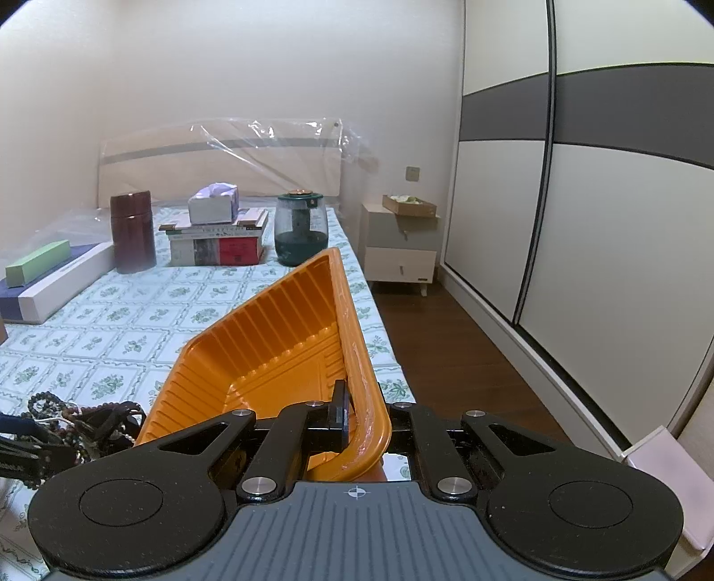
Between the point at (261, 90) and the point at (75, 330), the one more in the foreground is the point at (75, 330).
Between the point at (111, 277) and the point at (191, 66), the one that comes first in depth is the point at (111, 277).
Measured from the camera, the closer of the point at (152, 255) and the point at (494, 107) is the point at (152, 255).
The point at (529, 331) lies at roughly 1.31 meters from the camera.
